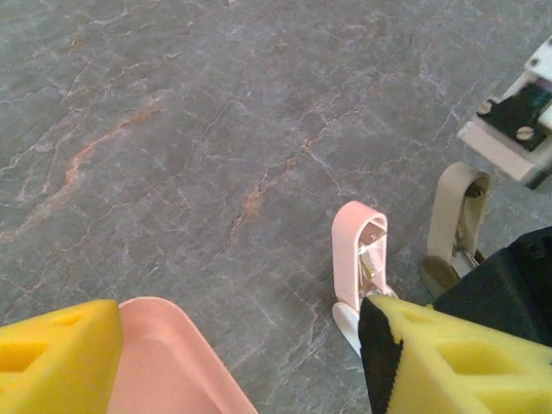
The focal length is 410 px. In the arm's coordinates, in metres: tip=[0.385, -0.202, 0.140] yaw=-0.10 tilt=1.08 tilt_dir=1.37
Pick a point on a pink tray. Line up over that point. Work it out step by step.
Pink tray: at (172, 373)
Going straight down, the gripper lands at: (196, 387)
Offset right in the image ≈ -0.012 m
Offset up in the image ≈ 0.006 m
Image right, in the arm's axes = (cos(yaw), sin(yaw)) = (cos(-0.10), sin(-0.10)) = (0.995, -0.100)
Image up, in the arm's axes = (-sin(yaw), cos(yaw)) = (0.100, 0.995)
Move = offset right × image right + offset up × image up = -0.012 × (0.995, -0.100) + 0.006 × (0.100, 0.995) = (-0.011, 0.007) m
Goal = tip + move = (0.385, -0.202) + (-0.011, 0.007) = (0.374, -0.195) m
Length of the move = √((-0.011)² + 0.007²) = 0.013 m
Lined up to begin with (within 0.02 m)? 0.013 < 0.02, so yes
